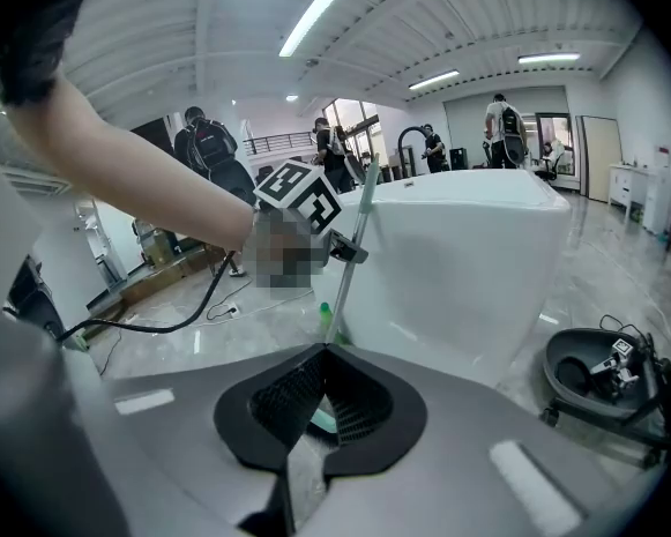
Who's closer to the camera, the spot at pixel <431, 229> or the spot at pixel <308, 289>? The spot at pixel <431, 229>
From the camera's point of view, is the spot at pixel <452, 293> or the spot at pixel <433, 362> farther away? The spot at pixel <433, 362>
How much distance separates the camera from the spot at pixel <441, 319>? 0.30 m
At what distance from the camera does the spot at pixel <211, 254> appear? 2.32 m
